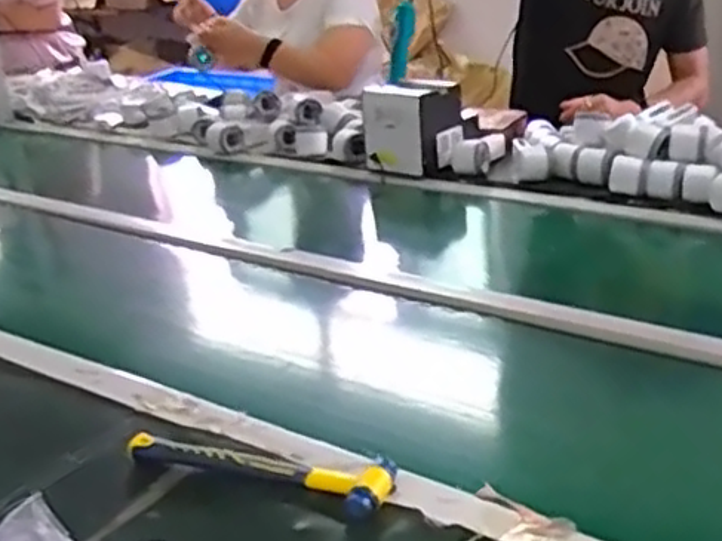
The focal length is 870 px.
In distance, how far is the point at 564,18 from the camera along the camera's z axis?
166.9cm

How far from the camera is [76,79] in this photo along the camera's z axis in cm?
221.1

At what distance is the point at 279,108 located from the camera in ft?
5.69

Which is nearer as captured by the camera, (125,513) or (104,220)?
(125,513)

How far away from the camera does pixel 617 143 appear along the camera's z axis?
131.7 centimetres

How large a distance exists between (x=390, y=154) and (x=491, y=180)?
18.0cm

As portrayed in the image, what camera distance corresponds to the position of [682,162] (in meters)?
1.25

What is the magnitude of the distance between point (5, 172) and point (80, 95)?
40.1cm

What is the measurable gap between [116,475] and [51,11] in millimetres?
2101

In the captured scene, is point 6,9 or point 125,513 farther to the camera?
point 6,9

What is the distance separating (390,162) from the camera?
147.7 centimetres

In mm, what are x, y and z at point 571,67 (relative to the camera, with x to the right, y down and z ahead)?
(430, -415, 1731)

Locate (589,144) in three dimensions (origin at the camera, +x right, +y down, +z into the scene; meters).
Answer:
(0.371, -0.205, 1.376)

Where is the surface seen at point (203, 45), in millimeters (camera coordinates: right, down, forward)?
(-336, -488, 1907)

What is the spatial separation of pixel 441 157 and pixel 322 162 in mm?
253

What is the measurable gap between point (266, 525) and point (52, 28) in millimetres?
2283

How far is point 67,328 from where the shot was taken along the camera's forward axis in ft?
5.77

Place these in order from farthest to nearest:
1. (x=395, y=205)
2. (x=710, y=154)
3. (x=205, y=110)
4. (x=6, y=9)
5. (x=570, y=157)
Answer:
(x=6, y=9)
(x=205, y=110)
(x=395, y=205)
(x=570, y=157)
(x=710, y=154)

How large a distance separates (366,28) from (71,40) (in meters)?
1.12

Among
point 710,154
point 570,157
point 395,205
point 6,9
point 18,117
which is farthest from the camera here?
point 6,9

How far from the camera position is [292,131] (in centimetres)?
167.0

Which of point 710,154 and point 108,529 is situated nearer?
point 108,529

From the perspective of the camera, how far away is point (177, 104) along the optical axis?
190.9cm
